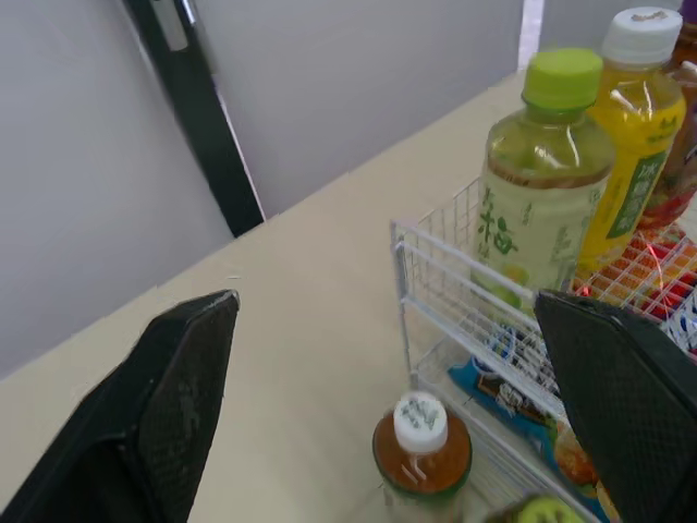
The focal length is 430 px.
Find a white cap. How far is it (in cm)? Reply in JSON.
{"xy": [643, 33], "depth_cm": 19.5}
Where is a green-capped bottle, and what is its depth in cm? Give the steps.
Pixel: (548, 163)
Opposite edges: (486, 144), (605, 185)
Apparent size = √((605 - 486)² + (185 - 144)²) = 126 px
Physical size ≈ 5.8 cm
Distance = focal length × physical size / apparent size = 430 × 5.8 / 126 = 19.8 cm
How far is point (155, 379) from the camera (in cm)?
6.2
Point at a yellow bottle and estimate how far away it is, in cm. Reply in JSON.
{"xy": [639, 106], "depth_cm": 21.4}
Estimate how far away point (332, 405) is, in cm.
40.7
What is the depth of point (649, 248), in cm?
33.5
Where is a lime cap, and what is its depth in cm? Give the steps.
Pixel: (562, 78)
Opposite edges: (527, 71), (598, 85)
Apparent size = √((598 - 527)² + (85 - 71)²) = 72 px
Physical size ≈ 2.9 cm
Distance = focal length × physical size / apparent size = 430 × 2.9 / 72 = 17.3 cm
